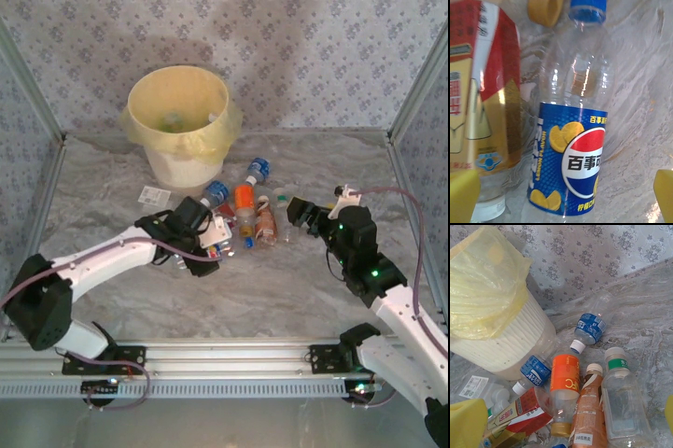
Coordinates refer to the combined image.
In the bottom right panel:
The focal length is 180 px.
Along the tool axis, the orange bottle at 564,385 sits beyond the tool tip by 7.9 inches.
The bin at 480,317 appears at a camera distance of 12.7 inches.
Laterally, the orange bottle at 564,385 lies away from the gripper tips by 0.7 inches left.
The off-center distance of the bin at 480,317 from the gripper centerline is 6.6 inches left.
